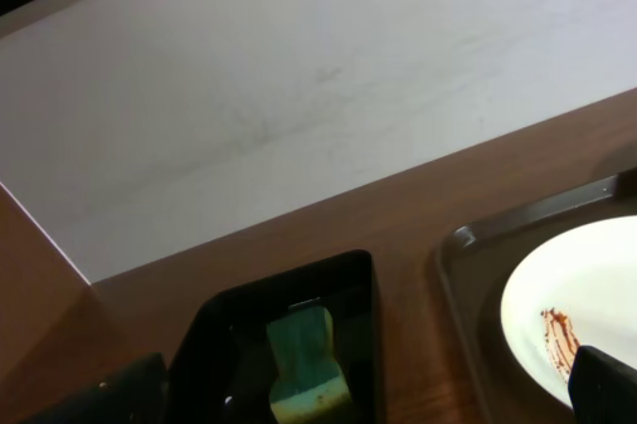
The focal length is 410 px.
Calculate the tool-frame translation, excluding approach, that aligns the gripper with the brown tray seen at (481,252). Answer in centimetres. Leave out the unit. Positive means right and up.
10, -12
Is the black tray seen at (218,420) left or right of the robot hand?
left
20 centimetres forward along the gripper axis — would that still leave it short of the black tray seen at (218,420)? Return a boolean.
False
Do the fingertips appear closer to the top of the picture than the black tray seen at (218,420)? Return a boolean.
True
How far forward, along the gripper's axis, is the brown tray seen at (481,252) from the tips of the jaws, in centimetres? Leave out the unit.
27
